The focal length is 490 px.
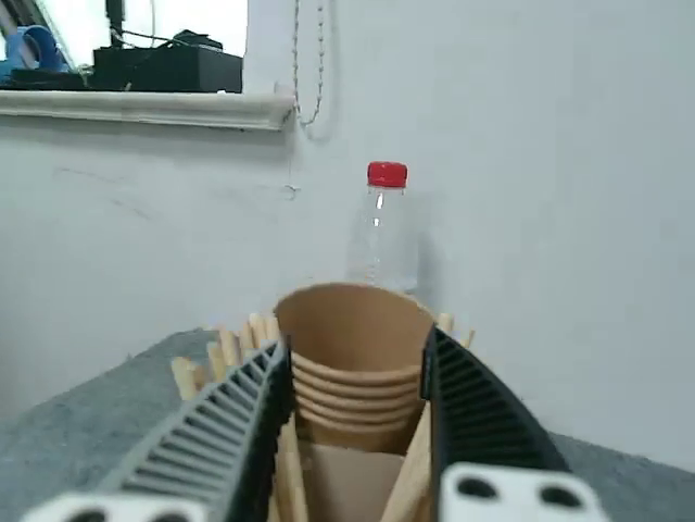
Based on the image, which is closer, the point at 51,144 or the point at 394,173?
the point at 394,173

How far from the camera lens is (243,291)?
0.62 metres

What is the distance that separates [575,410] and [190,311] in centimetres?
47.0

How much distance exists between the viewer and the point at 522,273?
458 mm

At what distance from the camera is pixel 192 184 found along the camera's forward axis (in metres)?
0.63

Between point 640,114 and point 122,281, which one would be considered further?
point 122,281

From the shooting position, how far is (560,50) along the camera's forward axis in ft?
1.36

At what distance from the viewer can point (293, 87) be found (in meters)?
0.54

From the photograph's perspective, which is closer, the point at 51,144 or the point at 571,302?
the point at 571,302

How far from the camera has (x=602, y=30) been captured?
0.40 m

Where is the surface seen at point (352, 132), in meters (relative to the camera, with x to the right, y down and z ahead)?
(0.017, -0.127, 0.513)

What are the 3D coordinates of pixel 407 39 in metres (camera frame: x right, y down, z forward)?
(0.069, -0.205, 0.473)

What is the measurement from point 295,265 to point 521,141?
0.902 feet

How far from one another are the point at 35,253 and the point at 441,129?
2.279 feet

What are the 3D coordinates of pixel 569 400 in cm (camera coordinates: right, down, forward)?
(21.5, 13.4, 45.6)

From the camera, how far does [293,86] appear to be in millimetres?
538

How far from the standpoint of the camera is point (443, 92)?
0.46 m

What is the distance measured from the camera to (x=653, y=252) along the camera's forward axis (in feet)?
1.33

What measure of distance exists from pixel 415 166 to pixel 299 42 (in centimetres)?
18.5

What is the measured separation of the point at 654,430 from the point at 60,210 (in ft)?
2.64

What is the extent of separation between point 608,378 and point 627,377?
0.01 metres
